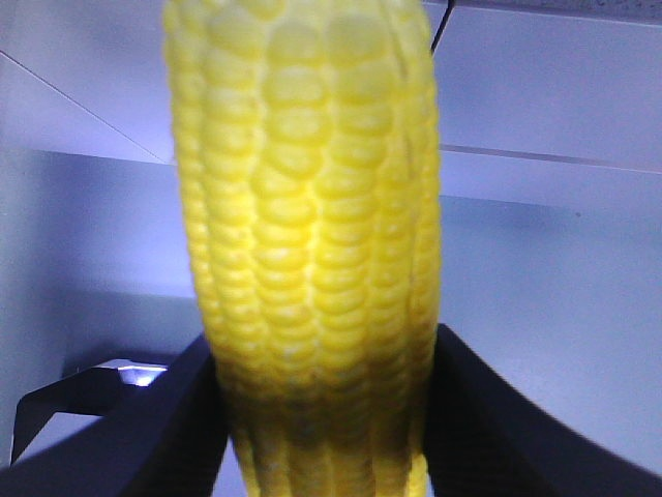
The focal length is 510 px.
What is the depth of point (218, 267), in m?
0.08
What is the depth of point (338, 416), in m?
0.09
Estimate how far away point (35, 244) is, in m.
1.08
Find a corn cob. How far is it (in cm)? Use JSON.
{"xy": [304, 98], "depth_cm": 6.9}
